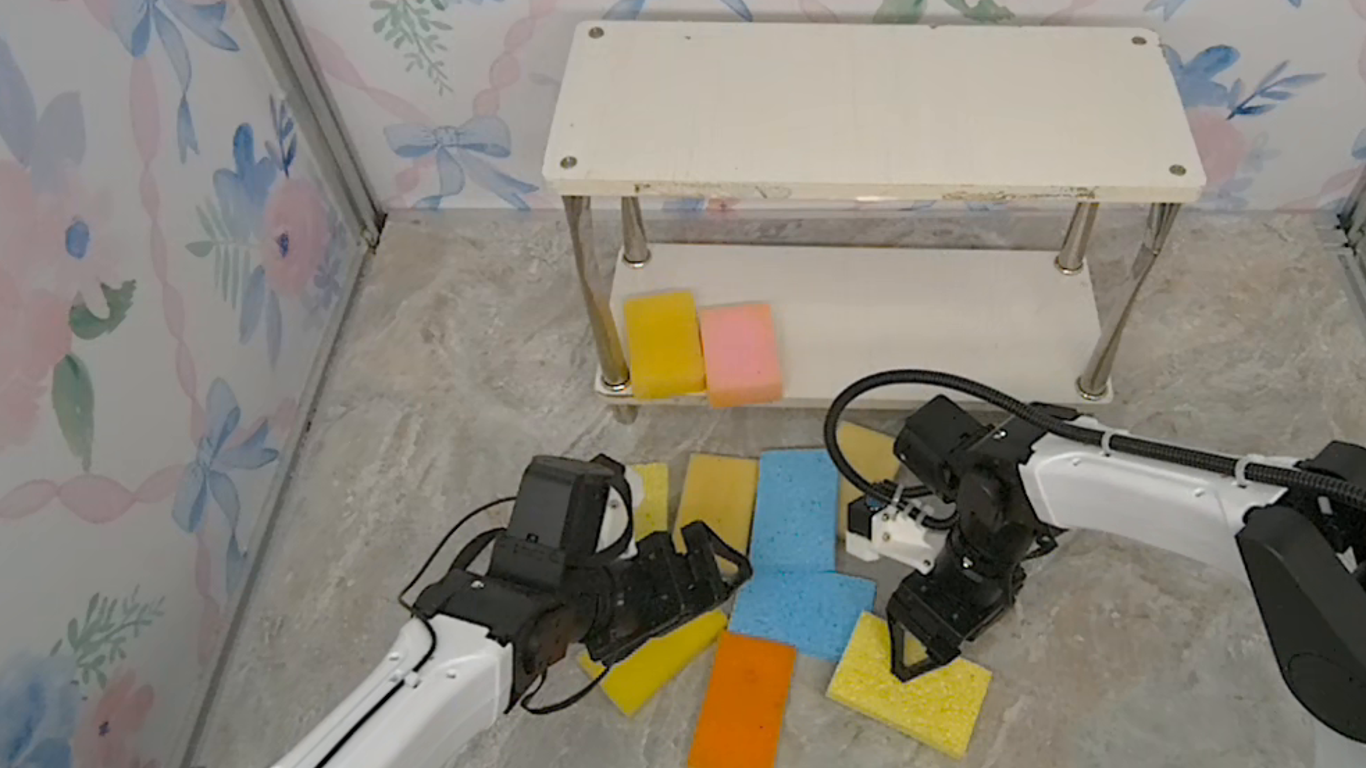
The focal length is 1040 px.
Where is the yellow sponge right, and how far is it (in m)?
(666, 357), 0.987 m
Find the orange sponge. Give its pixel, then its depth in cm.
(739, 722), 85.6 cm
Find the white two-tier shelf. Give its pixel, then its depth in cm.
(976, 186), 77.4 cm
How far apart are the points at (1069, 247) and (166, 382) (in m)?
0.854
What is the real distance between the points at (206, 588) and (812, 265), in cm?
65.0
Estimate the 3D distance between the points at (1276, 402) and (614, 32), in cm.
75.3
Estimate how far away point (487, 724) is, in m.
0.585
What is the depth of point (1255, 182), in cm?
123.6
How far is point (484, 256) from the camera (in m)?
1.196
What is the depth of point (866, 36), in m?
0.887
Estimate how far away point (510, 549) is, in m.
0.677
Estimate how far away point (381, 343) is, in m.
1.115
